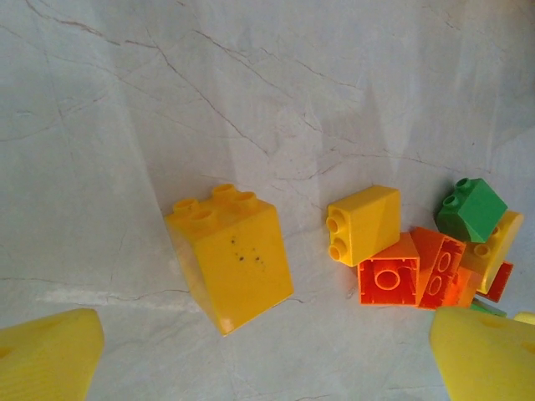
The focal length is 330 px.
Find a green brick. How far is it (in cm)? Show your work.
Pixel: (471, 207)
Edges: (447, 196), (495, 227)
Span in the image = √((495 − 447)² + (227 − 196)²) = 57 px
Real span ≈ 3.5 cm
Distance from the camera = focal length × real span / span in the image = 330 × 3.5 / 57 = 20.3 cm
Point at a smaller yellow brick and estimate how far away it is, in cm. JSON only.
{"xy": [364, 222], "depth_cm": 16.5}
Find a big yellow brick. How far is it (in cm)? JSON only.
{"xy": [230, 256], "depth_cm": 10.7}
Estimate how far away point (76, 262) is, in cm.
11.2
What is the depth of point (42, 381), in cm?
7.0
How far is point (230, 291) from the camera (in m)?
0.111
